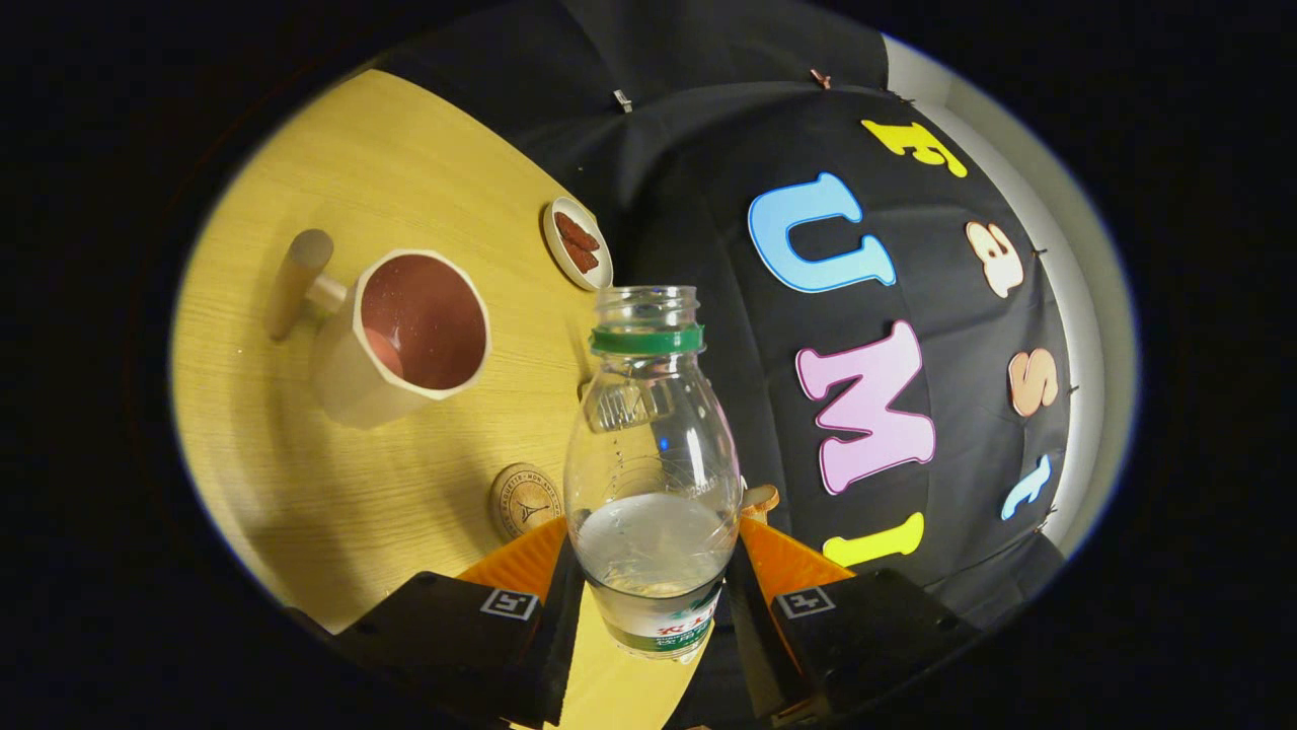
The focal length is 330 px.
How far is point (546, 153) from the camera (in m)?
0.741
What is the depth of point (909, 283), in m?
0.578
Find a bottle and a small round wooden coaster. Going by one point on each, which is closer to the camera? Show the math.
Bottle: pixel (651, 472), depth ≈ 8.5 cm
Small round wooden coaster: pixel (524, 495), depth ≈ 25.2 cm
Compare the depths: 8.5 < 25.2
Closer to the camera: bottle
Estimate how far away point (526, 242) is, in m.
0.442
